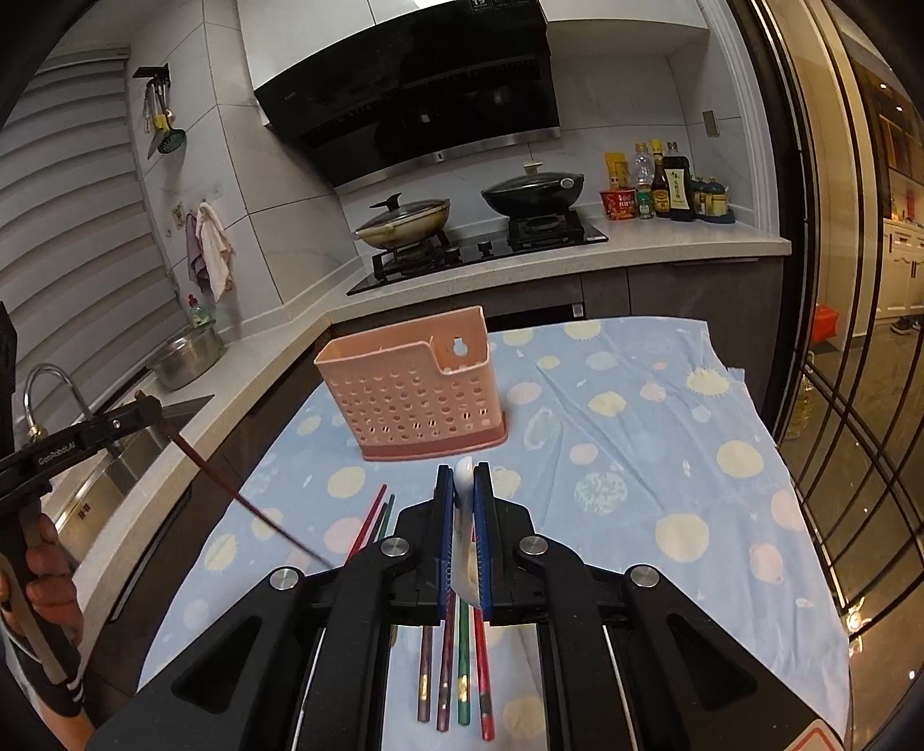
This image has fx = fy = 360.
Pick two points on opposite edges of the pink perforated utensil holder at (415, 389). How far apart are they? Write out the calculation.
Actual size: about 15.8 cm
Edge pixels: (396, 324), (424, 458)
Size in pixels = sqrt((424 - 396)^2 + (458 - 324)^2) = 137 px
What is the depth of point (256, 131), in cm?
77.3
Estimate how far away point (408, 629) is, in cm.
24.0
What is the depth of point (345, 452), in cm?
46.1
